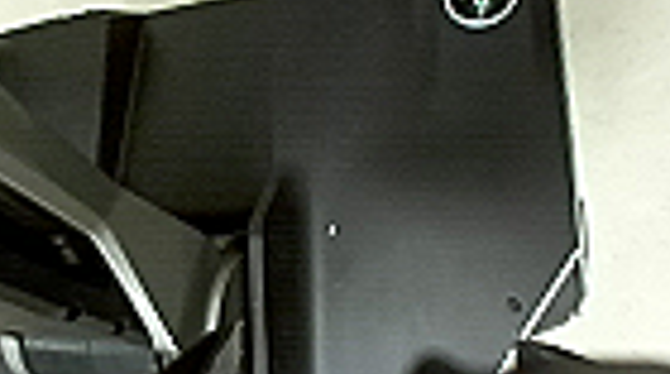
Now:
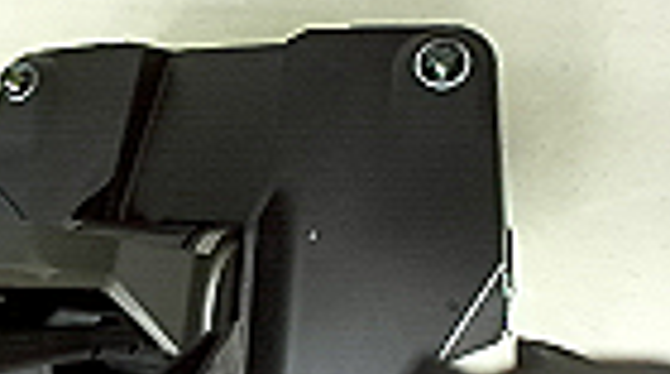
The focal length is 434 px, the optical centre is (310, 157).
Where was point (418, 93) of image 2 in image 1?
[453, 35]
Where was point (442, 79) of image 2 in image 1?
[483, 12]
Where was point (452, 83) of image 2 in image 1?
[496, 17]
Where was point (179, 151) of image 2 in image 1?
[168, 134]
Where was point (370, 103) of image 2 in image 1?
[390, 54]
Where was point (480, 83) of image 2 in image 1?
[535, 11]
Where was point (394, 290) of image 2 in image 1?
[440, 289]
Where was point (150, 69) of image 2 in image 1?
[121, 38]
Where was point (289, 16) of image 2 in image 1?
out of view
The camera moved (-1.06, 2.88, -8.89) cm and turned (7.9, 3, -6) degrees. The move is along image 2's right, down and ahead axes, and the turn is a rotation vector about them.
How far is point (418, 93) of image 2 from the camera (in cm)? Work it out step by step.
Same point in image 1: (453, 35)
Lens distortion: small
With the camera's turn undone = (453, 35) rotated by (-7.9, -3, 6) degrees = (433, 112)
Shift in y = 112 − 93 = 19 px
Pixels from centre = 112 − 157 = -45 px
Depth = (focal length × move down − pixels from centre × move ahead) ÷ shift = (434 × 2.88 − (-45) × (-8.89)) ÷ 19 = (1249.92 − 400.05) ÷ 19 = 849.87 ÷ 19 = 44.7 cm
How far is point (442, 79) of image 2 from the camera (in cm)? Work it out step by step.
Same point in image 1: (483, 12)
Lens distortion: small
With the camera's turn undone = (483, 12) rotated by (-7.9, -3, 6) degrees = (462, 94)
Shift in x = 462 − 442 = 20 px
Pixels from centre = 462 − 310 = 152 px
Depth = (focal length × move right − pixels from centre × move ahead) ÷ shift = (434 × (-1.06) − 152 × (-8.89)) ÷ 20 = (-460.04 − (-1351.28)) ÷ 20 = 891.24 ÷ 20 = 44.6 cm
